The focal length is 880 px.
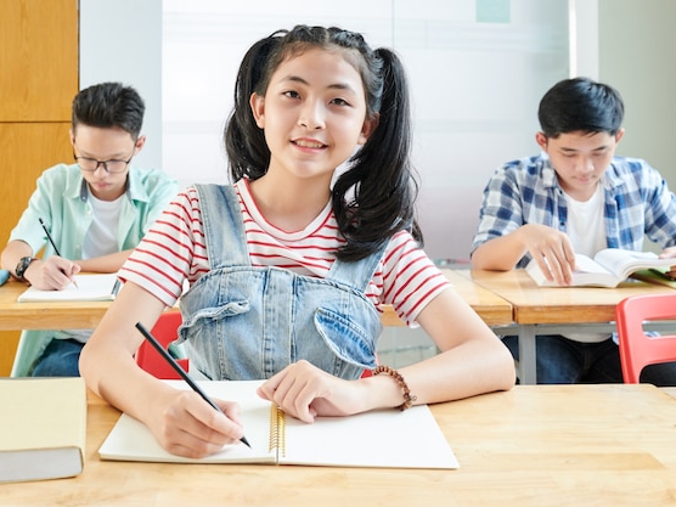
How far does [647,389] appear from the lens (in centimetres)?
129

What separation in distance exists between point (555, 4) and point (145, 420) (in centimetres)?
371

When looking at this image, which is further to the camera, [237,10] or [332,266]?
[237,10]

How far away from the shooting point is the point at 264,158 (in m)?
1.66

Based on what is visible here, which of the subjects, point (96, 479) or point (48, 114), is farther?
point (48, 114)

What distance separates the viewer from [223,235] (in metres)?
1.44

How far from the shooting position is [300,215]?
1.53 metres

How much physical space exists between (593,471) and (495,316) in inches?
46.7

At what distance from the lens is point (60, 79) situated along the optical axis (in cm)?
393

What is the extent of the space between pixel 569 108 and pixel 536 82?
1689 millimetres

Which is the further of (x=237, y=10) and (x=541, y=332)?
(x=237, y=10)

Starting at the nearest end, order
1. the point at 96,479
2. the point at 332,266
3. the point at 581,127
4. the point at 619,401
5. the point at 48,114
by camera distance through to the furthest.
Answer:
the point at 96,479, the point at 619,401, the point at 332,266, the point at 581,127, the point at 48,114

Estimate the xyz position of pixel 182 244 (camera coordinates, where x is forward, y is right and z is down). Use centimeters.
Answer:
(143, -25, -1)

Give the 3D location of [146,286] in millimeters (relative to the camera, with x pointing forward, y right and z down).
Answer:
(1376, -300, 51)

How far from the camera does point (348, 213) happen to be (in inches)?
60.7

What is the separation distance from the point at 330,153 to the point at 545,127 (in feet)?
4.87

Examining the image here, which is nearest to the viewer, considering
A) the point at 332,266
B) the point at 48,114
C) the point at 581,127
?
the point at 332,266

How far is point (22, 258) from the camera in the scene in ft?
8.38

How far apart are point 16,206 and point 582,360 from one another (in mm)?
2629

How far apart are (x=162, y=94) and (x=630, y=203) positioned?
2265 millimetres

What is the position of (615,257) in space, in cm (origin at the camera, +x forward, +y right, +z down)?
(254, 80, 1)

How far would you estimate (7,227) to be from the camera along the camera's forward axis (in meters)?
3.97

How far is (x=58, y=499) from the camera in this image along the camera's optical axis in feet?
2.76
